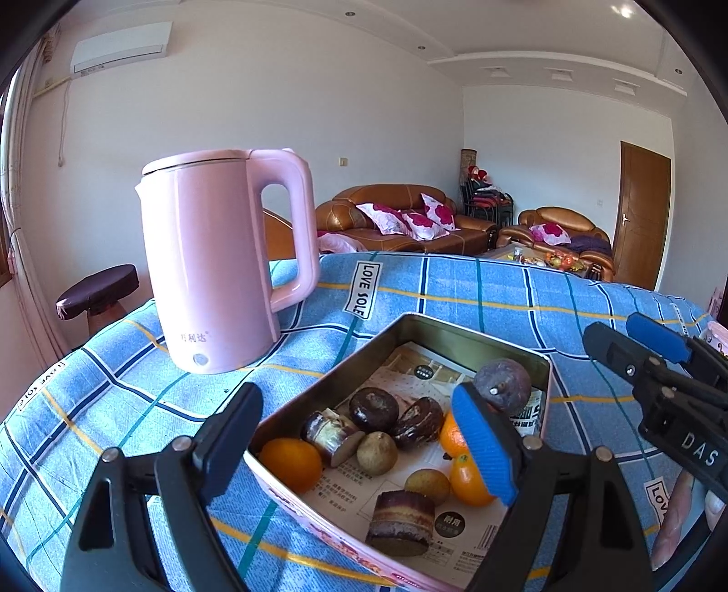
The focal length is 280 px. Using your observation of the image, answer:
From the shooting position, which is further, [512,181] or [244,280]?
[512,181]

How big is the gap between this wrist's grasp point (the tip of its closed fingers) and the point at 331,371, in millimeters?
59

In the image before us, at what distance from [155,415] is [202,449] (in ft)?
0.622

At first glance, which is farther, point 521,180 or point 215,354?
point 521,180

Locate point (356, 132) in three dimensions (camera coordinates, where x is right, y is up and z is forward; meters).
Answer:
(0.007, 1.816, 2.405)

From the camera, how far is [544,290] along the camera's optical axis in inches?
13.02

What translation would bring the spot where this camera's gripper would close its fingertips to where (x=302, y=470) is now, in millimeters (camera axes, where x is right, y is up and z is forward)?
(-31, -57, 9)

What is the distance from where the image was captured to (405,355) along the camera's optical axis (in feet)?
0.882

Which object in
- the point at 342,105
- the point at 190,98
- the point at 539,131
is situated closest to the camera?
the point at 190,98

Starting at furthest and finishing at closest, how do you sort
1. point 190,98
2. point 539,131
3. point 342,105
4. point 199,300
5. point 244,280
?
1. point 539,131
2. point 342,105
3. point 190,98
4. point 244,280
5. point 199,300

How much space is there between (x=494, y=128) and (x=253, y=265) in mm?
4617

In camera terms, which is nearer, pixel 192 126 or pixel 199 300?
pixel 199 300

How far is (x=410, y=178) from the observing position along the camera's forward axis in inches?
121.82

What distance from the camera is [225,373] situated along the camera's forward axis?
0.256 m

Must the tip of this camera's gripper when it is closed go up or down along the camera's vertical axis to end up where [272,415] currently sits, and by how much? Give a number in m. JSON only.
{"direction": "down", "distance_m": 0.026}

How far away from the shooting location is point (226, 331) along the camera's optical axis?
24.7 cm

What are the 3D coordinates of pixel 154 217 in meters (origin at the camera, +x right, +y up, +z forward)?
(-0.180, 0.084, 0.190)

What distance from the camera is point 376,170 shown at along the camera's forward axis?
2.736 m

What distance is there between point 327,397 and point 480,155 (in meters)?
4.630

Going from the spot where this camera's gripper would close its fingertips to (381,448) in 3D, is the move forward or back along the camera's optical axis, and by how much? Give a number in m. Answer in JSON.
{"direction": "forward", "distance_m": 0.025}

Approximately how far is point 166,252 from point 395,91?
3.476 meters

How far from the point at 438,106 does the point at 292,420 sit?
14.111 ft

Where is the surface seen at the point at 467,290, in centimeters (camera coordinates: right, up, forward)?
(14.8, 2.8, 34.8)

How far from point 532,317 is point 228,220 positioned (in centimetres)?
37.0

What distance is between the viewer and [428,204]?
2823mm

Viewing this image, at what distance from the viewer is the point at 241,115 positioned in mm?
1652

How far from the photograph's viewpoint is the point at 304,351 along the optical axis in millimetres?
283
